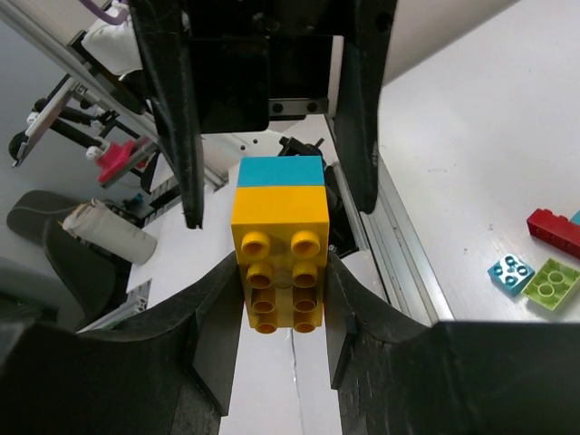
* **the point at (11,130) depth:** 2.085 m
* **the point at (345,54) depth (from camera):** 0.157 m
* **camera range to the point at (435,240):** 0.460 m
* **nearest to cam (the point at (556,258)|the point at (414,111)):** the point at (556,258)
* **deeper object, the point at (198,346) vs the point at (60,190):** the point at (60,190)
* **real distance the point at (198,346) to the point at (435,240):** 0.432 m
